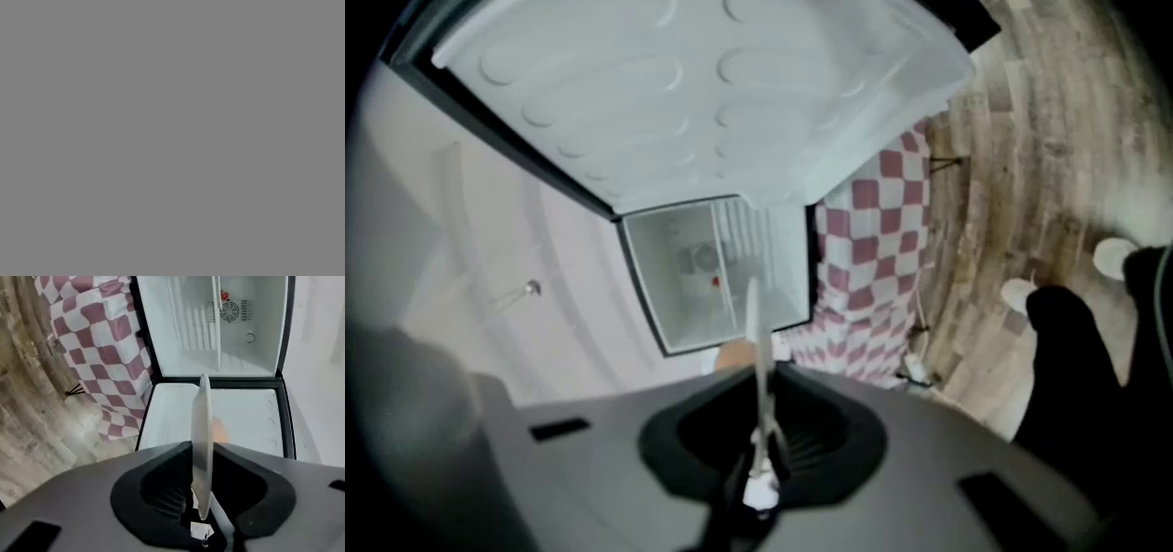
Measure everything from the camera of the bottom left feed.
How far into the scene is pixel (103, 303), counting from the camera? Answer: 28.0 centimetres
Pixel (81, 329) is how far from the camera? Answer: 36.9 centimetres
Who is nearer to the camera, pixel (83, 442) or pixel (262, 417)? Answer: Pixel (262, 417)
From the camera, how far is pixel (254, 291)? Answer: 32.5 centimetres
